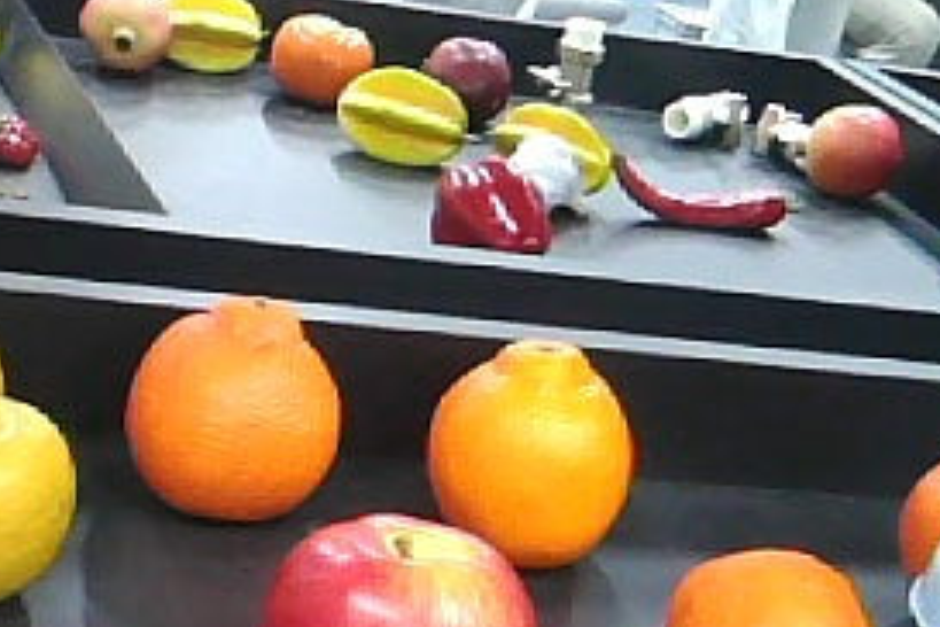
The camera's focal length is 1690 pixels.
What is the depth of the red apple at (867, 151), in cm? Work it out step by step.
Real size ≈ 7.8 cm
Edges: (807, 151), (903, 151)
Apparent size = 903 - 807 = 96 px
Distance from the camera = focal length × real size / apparent size = 1690 × 7.8 / 96 = 137.3 cm
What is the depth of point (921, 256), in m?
1.353
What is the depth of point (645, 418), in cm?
86.2
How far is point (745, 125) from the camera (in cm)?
156.8
